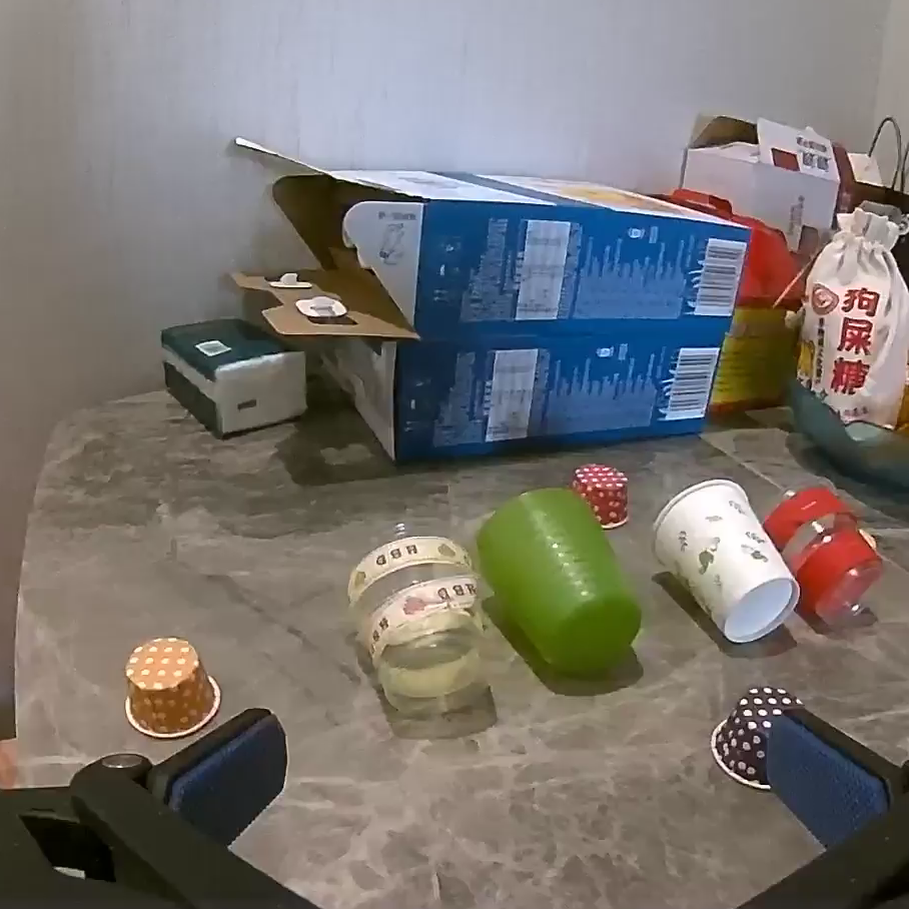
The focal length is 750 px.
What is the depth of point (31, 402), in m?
0.603
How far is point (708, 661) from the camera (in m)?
0.411
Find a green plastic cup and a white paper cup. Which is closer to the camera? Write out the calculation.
Green plastic cup: pixel (550, 564), depth ≈ 37.8 cm
White paper cup: pixel (711, 542), depth ≈ 42.2 cm
Comparison: 37.8 < 42.2
Closer: green plastic cup
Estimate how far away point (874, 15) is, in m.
0.848
